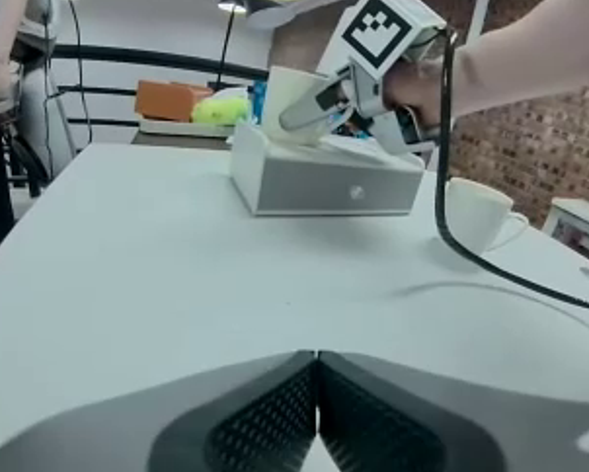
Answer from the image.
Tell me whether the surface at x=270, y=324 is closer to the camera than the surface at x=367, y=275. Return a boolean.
true
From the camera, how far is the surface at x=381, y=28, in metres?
0.220
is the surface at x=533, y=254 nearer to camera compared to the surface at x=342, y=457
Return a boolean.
false
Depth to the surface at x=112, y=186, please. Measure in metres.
0.319
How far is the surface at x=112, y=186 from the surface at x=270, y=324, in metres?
0.264
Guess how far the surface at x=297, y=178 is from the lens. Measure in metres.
0.315
